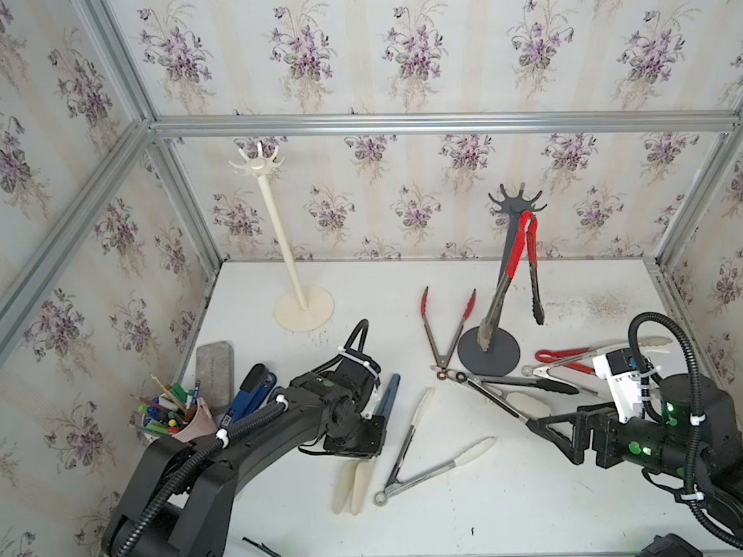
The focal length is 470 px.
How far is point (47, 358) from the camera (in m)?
0.730
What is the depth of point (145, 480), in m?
0.444
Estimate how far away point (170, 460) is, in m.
0.443
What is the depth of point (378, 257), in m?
1.262
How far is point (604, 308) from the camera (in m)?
1.142
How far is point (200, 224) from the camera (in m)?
1.149
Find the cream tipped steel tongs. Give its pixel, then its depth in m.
(393, 484), 0.845 m
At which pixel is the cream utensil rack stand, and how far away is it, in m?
(299, 308), 1.121 m
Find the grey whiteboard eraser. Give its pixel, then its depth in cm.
(213, 362), 99.6 cm
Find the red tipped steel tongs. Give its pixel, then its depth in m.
(441, 359), 1.025 m
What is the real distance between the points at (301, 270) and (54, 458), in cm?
66.4
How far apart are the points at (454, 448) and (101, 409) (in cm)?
63.1
